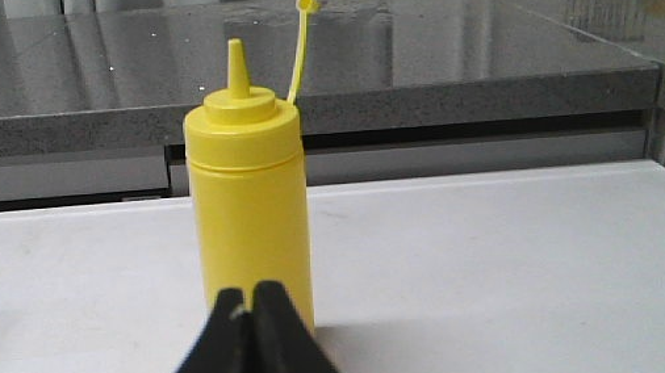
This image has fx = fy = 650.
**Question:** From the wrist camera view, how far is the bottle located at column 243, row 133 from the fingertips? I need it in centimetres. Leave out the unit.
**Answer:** 19.9

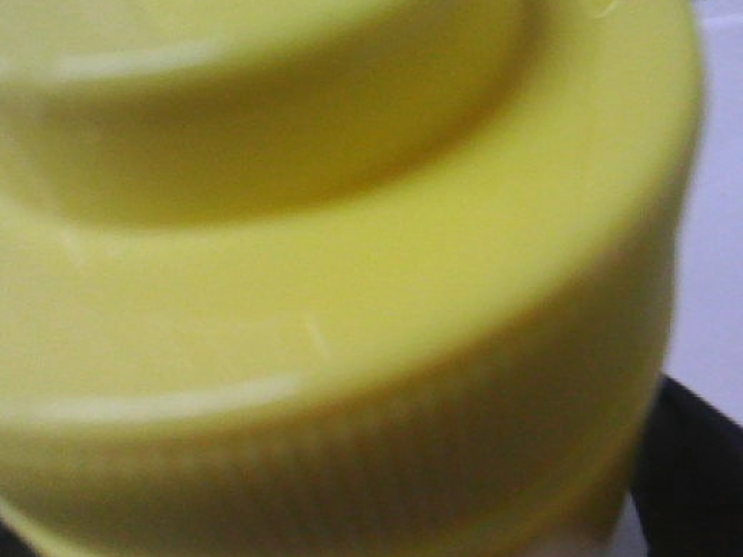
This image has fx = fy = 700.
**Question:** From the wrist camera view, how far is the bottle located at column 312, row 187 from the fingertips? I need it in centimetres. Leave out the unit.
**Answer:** 12.6

